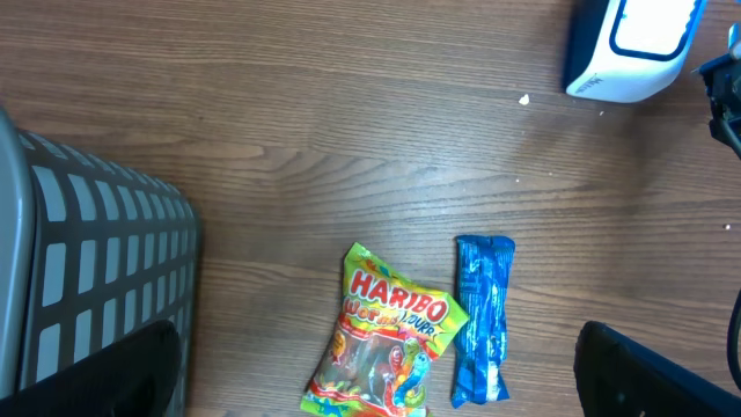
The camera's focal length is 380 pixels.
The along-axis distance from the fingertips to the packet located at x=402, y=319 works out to 218 mm.
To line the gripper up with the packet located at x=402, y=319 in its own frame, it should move 29 mm right and 190 mm down.
